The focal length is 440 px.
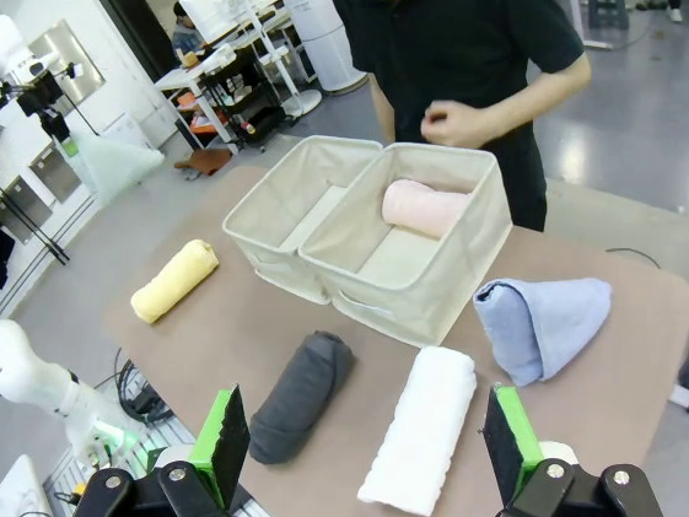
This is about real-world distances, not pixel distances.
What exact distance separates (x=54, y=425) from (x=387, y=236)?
8.438 ft

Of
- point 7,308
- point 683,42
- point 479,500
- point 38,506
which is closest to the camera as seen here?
point 479,500

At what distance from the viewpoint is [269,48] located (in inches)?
114.66

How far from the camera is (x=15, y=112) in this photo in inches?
122.41

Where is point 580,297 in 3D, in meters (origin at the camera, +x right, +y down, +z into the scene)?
(0.298, 0.048, 0.510)

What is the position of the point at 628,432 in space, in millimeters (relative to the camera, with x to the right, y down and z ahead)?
(348, 212, 440)

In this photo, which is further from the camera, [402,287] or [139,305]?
[139,305]

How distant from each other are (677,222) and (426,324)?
5.359ft

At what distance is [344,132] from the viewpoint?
294.1 cm

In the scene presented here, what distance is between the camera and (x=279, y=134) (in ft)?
10.866

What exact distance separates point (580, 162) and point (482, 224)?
169.4 cm

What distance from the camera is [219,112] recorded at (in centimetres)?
315.3

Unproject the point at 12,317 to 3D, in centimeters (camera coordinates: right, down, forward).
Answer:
(-316.6, 52.3, 339.7)

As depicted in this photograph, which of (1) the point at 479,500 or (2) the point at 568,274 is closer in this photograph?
(1) the point at 479,500

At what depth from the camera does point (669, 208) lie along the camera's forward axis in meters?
1.592

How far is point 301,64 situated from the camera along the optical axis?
3600 mm

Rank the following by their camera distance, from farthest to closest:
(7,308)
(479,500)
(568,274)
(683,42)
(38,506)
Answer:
1. (7,308)
2. (683,42)
3. (38,506)
4. (568,274)
5. (479,500)

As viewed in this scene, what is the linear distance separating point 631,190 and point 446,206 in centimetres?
155.3

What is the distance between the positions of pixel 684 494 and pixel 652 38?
9.909ft

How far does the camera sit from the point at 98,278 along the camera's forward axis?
3.065 metres

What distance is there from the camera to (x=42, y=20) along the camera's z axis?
303.2cm

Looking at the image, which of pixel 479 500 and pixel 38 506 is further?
pixel 38 506

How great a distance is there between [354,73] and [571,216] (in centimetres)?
217.0
